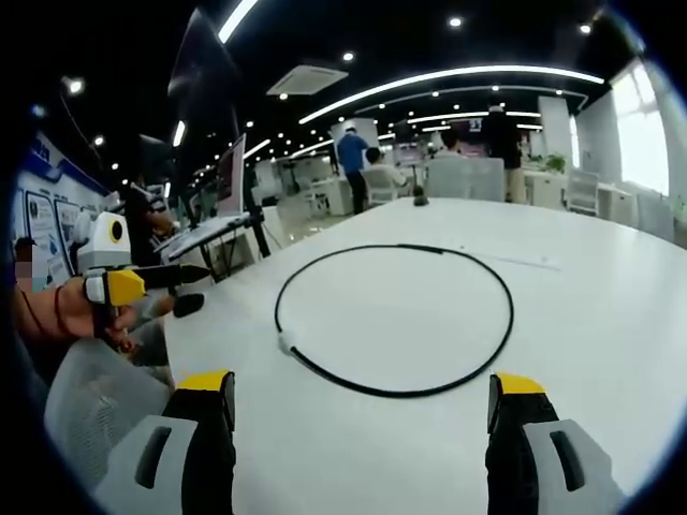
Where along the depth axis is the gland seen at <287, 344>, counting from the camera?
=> 28.8 centimeters
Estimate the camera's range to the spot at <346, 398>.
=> 21.3 centimeters
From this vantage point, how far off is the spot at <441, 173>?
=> 112.3 centimeters
